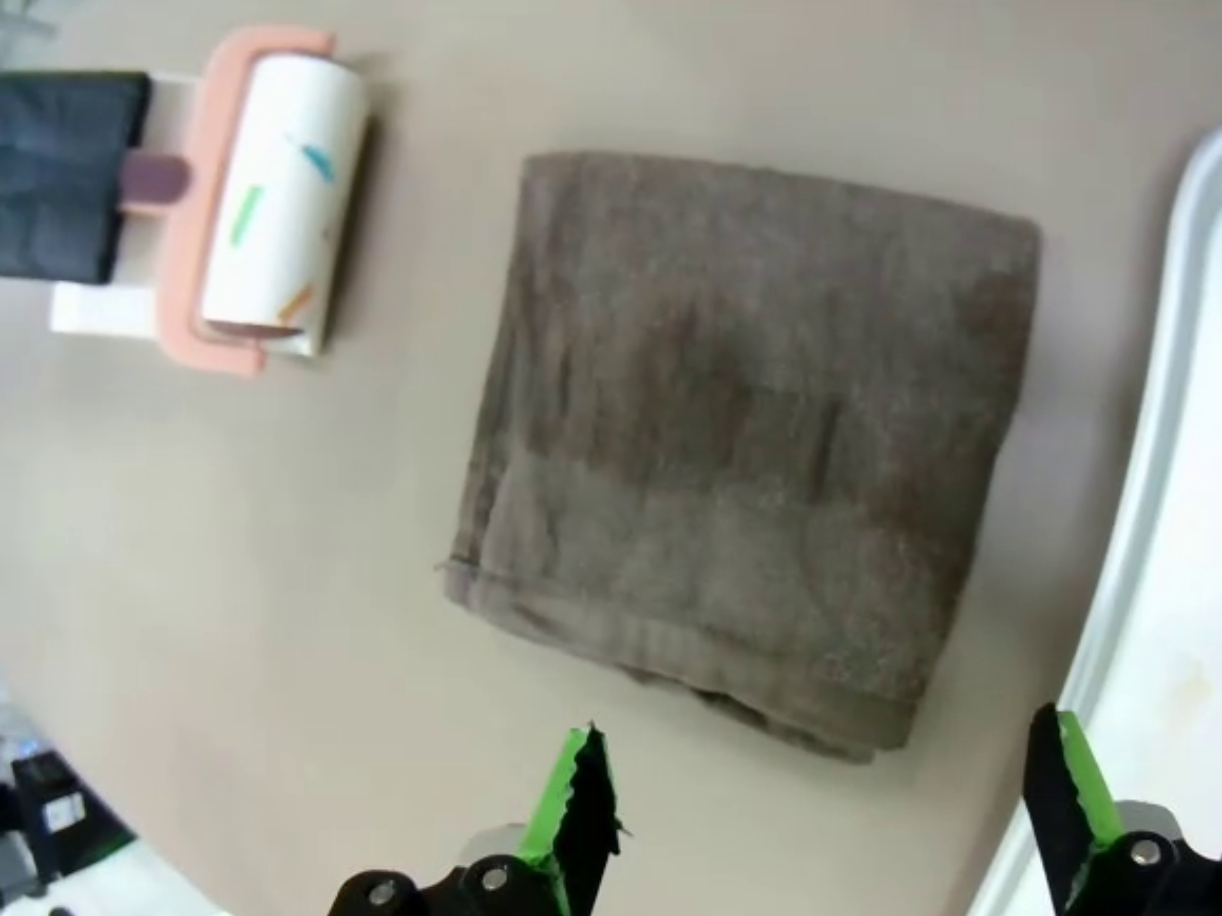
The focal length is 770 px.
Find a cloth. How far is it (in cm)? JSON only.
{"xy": [756, 370], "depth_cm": 21.4}
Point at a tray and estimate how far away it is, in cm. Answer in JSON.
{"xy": [1212, 661], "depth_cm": 18.0}
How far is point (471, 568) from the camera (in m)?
0.26
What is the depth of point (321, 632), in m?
0.30
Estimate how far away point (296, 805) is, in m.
0.33
